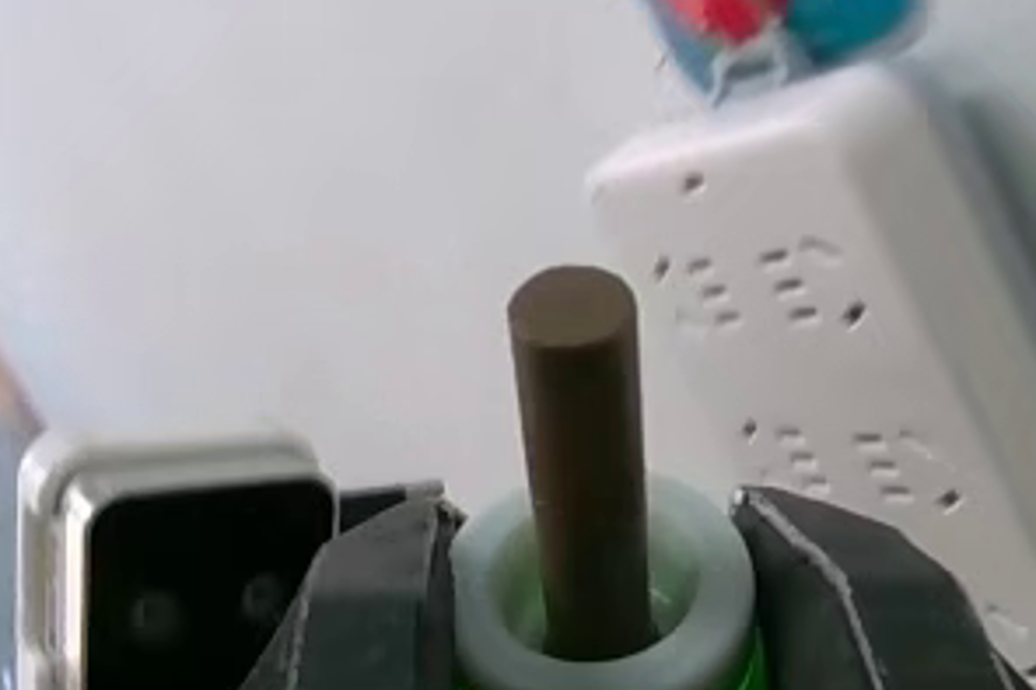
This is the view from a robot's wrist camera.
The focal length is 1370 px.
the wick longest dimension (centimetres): 2.6
